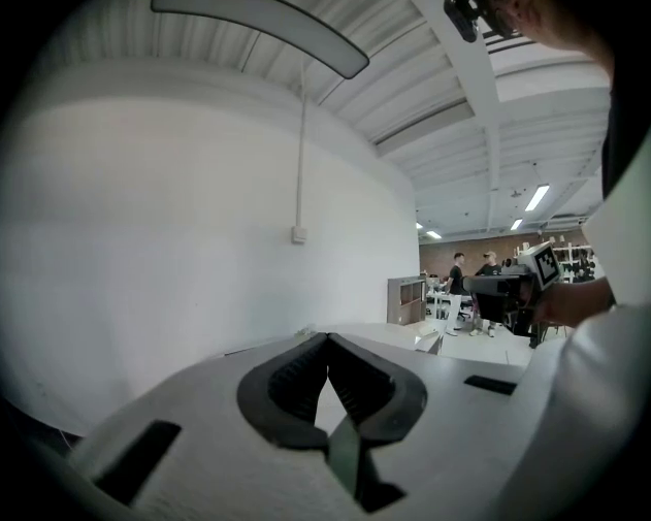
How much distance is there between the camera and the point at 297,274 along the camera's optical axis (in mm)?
901

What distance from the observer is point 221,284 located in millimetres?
643

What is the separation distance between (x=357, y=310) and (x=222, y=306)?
0.95 meters

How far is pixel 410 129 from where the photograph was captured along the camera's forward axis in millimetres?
1233

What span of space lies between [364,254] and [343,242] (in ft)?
0.89

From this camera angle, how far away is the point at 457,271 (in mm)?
2871

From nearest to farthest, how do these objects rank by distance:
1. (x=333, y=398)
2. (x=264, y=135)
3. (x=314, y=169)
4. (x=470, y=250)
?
(x=333, y=398)
(x=264, y=135)
(x=314, y=169)
(x=470, y=250)

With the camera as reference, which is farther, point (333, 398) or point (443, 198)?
point (443, 198)

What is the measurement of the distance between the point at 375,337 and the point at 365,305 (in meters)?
0.45

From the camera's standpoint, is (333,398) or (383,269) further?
(383,269)

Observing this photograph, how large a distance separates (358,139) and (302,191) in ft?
3.52

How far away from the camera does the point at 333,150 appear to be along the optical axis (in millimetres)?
1140

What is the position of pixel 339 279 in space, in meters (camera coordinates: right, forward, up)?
(0.104, 1.107, -0.134)

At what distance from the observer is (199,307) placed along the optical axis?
0.57 m

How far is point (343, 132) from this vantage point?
123.9 centimetres

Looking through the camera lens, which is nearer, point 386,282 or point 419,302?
point 386,282

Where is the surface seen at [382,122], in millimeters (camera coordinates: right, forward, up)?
(596, 1254, 1456)

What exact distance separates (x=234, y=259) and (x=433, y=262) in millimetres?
6085

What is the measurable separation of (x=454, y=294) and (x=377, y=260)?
9.561ft

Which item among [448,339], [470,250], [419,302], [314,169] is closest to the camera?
[314,169]

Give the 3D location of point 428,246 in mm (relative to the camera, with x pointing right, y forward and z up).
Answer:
(3797, 5101, 525)

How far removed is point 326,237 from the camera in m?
1.05

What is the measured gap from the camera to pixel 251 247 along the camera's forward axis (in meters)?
0.74
